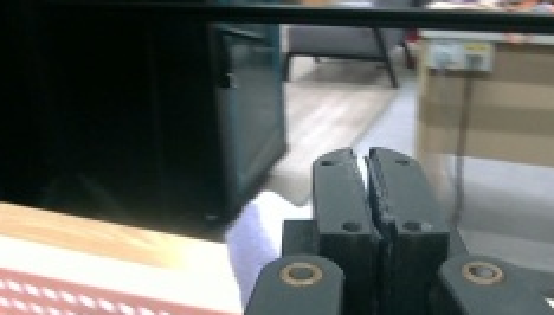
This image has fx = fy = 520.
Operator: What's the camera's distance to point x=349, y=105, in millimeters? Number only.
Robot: 3139
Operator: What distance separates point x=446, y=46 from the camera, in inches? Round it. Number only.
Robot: 56
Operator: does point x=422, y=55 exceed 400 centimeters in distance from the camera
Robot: no
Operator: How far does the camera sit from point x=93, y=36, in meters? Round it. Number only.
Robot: 1.48
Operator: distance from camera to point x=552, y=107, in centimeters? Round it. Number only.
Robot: 136
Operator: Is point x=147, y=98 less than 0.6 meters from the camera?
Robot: no
